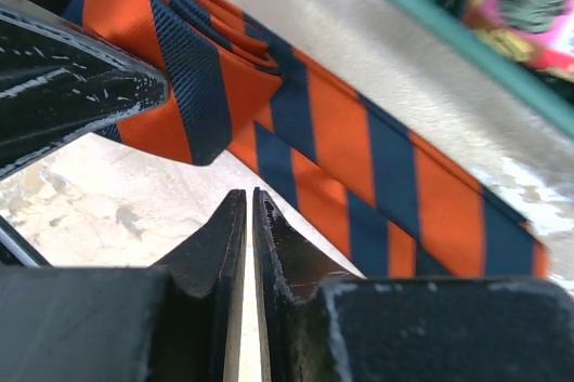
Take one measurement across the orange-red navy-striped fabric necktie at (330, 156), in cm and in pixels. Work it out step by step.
Physical span ≈ 20.9 cm
Endpoints: (66, 14), (545, 272)
Span in the image = √((545 - 66)² + (272 - 14)²) = 544 px
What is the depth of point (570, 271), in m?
0.17
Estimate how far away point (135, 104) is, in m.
0.14
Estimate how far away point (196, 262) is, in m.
0.08
